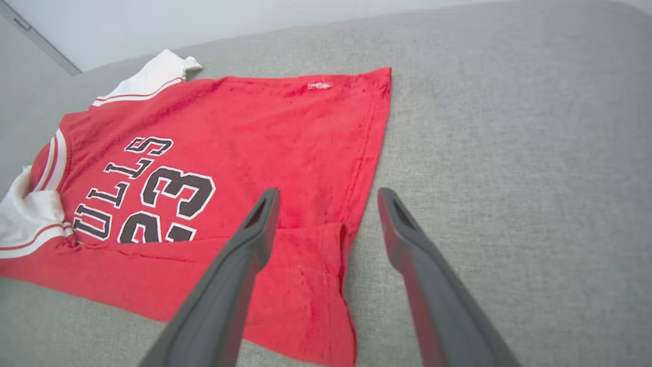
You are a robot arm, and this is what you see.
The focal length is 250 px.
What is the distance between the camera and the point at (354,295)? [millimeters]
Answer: 164mm.
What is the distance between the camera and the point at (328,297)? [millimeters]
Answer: 160mm.
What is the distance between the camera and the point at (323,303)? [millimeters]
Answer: 160mm.
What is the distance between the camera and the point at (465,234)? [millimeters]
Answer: 166mm.
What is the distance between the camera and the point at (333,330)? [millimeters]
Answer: 152mm.
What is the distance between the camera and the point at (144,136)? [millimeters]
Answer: 292mm.
